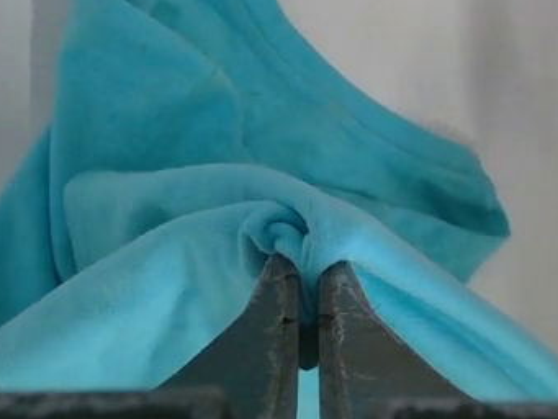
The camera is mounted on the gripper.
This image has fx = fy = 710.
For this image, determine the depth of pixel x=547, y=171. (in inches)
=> 15.9 inches.
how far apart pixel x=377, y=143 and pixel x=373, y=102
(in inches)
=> 0.8 inches.
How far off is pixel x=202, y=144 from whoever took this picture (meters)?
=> 0.287 meters.
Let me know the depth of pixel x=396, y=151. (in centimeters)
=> 34.4 centimeters.
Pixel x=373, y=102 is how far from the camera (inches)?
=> 13.2 inches.
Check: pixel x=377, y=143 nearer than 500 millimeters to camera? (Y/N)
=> Y.
